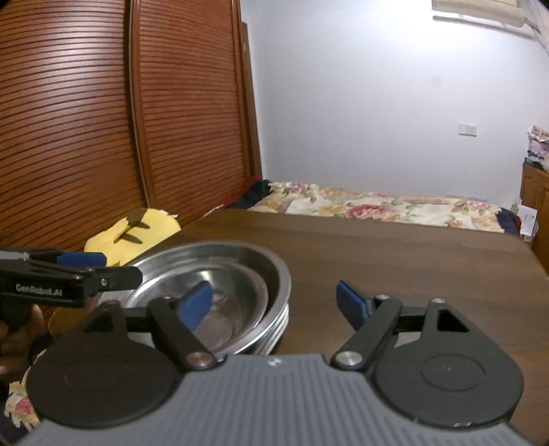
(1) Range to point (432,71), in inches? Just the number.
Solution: 58.1
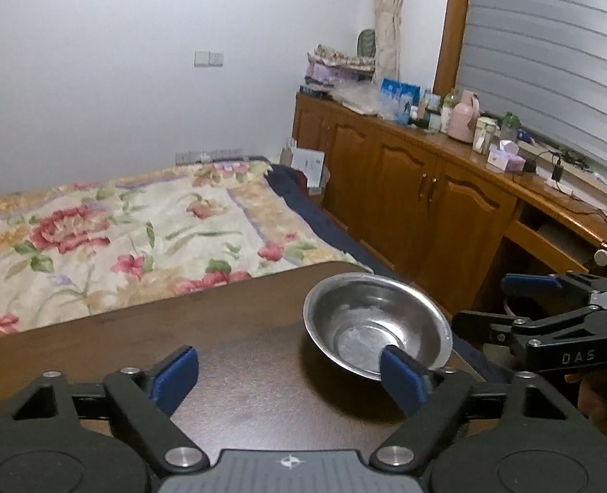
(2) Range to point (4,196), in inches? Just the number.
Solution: 38.5
